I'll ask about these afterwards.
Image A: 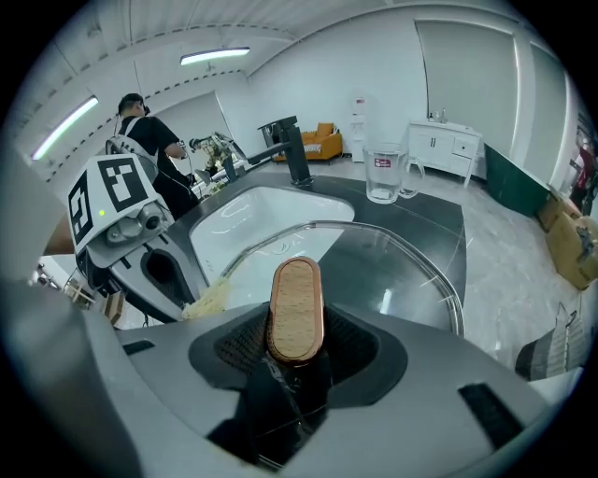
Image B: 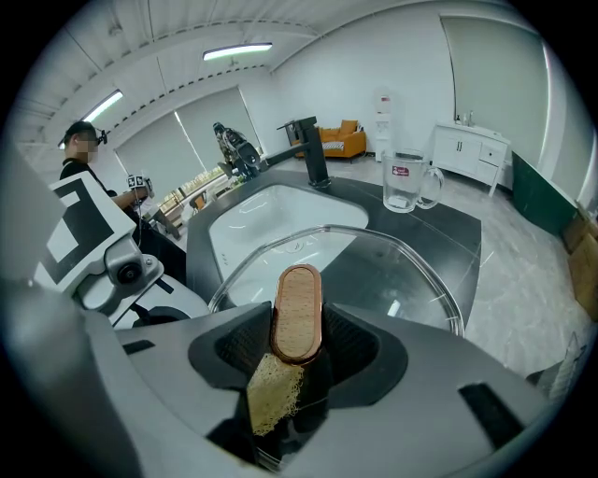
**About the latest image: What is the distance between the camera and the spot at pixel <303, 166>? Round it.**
321 centimeters

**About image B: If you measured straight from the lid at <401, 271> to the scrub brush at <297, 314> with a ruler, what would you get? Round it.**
15 centimeters

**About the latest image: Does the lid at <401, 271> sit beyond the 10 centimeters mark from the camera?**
yes

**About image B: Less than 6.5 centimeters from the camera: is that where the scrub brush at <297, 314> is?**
no

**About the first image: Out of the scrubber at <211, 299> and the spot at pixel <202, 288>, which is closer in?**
the scrubber at <211, 299>

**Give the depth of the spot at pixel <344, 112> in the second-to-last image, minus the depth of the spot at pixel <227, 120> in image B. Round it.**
-78 centimeters

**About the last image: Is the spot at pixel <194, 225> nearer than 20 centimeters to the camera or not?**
no

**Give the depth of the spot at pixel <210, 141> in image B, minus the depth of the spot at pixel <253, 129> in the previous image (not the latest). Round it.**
-51 centimeters

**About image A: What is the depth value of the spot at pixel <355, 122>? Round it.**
199 centimeters

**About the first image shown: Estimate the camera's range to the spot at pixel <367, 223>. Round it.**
22 centimeters

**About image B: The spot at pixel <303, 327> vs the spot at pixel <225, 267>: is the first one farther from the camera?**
no

